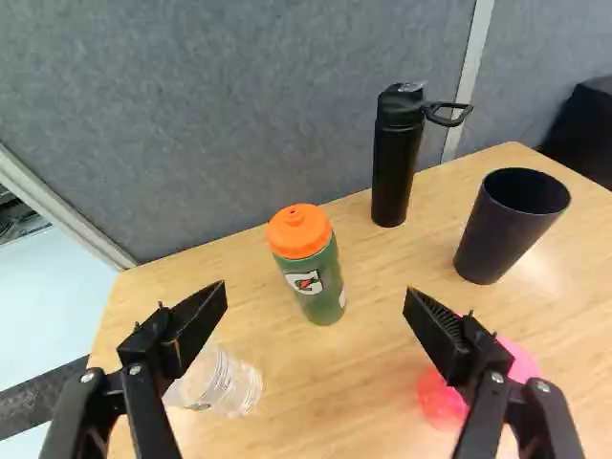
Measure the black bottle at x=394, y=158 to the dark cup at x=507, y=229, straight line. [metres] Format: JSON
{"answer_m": 0.181}
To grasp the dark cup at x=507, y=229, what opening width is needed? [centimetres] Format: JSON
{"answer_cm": 9.3}
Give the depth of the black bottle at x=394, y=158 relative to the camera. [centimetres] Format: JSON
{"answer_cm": 36.0}
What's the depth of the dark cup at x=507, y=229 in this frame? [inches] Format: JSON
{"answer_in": 10.5}
